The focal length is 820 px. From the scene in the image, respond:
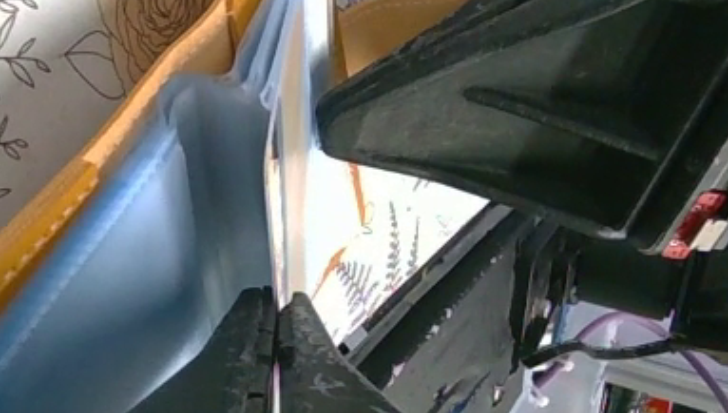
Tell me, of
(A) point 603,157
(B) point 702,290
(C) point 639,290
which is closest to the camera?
(A) point 603,157

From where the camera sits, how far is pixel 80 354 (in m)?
0.118

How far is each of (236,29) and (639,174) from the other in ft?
0.336

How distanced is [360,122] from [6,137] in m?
0.086

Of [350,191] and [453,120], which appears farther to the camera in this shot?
[350,191]

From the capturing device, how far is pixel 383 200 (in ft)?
0.858

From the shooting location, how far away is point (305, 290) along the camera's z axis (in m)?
0.214

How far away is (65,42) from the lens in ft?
0.423

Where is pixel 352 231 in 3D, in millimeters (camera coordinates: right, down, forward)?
(-4, 7, 244)

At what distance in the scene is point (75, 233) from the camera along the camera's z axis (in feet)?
0.390

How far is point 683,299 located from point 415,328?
0.677 ft

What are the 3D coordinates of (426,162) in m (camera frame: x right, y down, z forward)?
(0.014, -0.010, 0.199)

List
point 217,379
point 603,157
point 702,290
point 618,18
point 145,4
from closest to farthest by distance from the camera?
point 217,379, point 145,4, point 618,18, point 603,157, point 702,290

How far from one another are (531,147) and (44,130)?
0.384ft

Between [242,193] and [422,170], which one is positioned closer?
[242,193]

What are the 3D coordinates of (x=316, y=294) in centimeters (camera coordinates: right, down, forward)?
(-1.4, 2.5, 23.0)

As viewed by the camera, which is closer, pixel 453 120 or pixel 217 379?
pixel 217 379

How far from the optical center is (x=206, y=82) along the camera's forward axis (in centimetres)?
14.7

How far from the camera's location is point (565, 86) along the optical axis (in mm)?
192

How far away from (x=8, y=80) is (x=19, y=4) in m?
0.012

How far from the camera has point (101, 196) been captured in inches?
4.91

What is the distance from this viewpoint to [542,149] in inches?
7.95

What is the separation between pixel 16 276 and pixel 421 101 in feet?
0.340
